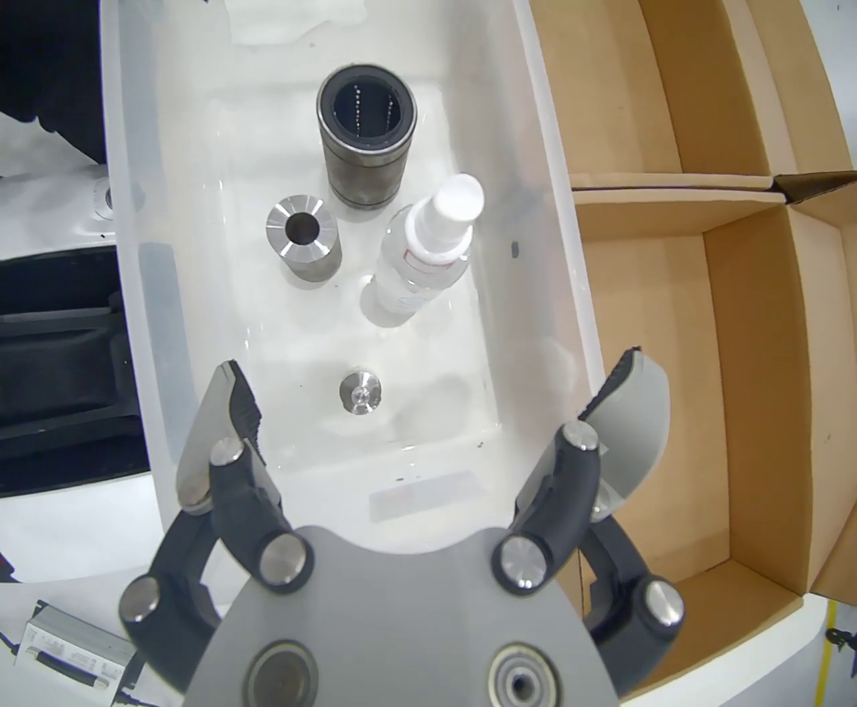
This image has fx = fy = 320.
[request] How far should the jaws open to grab the small stud (centimeters)? Tell me briefly.
[reply] About 2.8 centimetres across.
[request] Work out whether the sleeve or the small stud is the more distant one. Tell me briefly.
[reply] That's the small stud.
[request] What's the z-distance of the tray from the camera (centimeters)? Tell me briefly.
[reply] It's 11.8 centimetres away.
